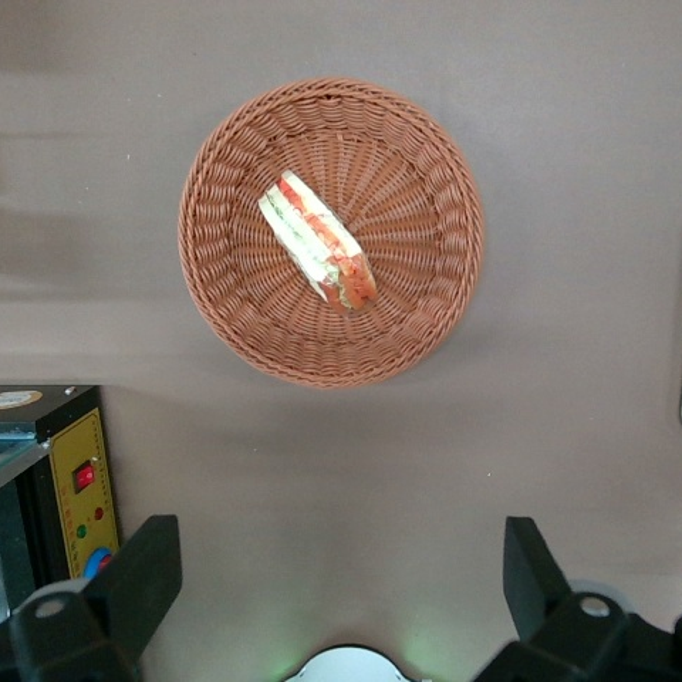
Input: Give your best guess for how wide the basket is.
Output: ~0.290 m
